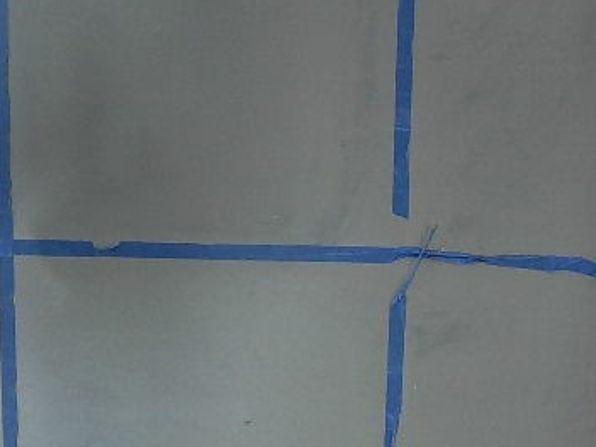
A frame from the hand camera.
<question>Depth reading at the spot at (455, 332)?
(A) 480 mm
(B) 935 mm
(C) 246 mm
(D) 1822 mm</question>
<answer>A</answer>
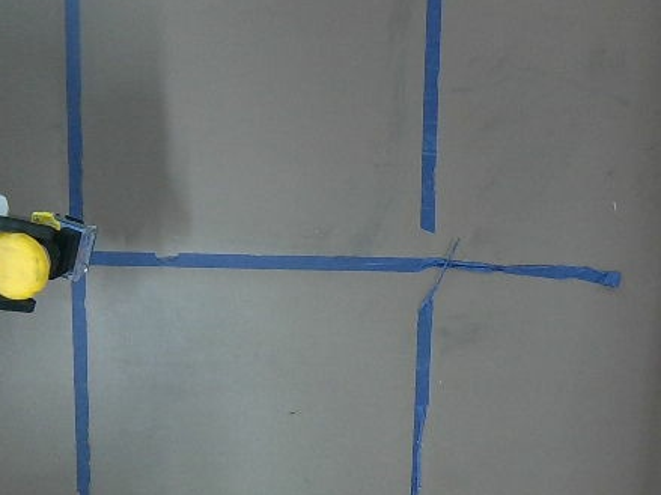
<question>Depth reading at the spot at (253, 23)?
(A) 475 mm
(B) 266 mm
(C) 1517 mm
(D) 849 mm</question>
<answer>A</answer>
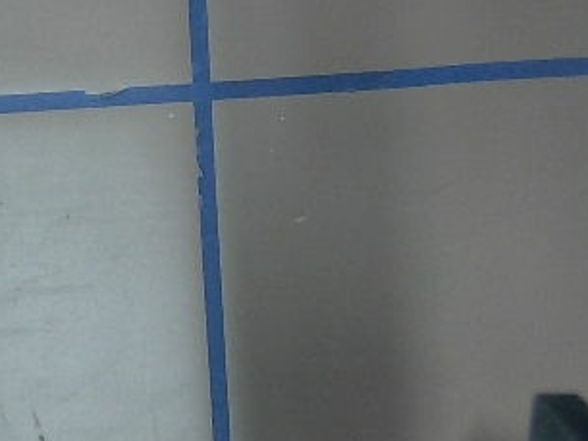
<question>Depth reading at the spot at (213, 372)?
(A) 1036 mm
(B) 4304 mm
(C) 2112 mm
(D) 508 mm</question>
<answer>D</answer>
